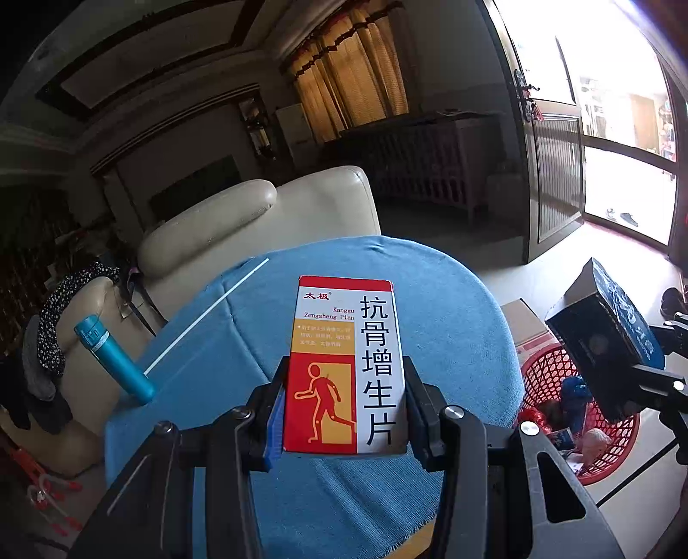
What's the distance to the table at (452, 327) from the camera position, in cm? About 37.9 cm
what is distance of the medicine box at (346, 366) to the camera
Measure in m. About 0.103 m
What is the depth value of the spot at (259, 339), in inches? About 19.6 in
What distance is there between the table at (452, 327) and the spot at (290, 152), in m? About 4.656 m
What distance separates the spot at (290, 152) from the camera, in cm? About 410.2 cm
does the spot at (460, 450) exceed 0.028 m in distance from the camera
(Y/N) Y
